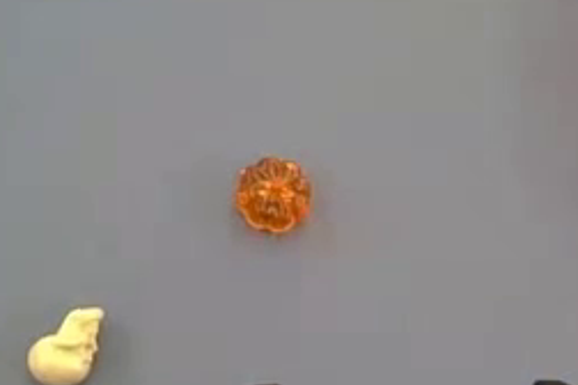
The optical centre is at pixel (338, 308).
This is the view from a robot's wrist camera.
where is the cream skull relative to the camera? answer as x, y, z in inches, using x right, y down, z forward. -> (-2.8, 0.5, 7.8)
Estimate where the orange pumpkin is relative to the camera in 3D, returning x, y, z in inches with axes x right, y down, z forward. -> (-0.7, -1.3, 9.0)
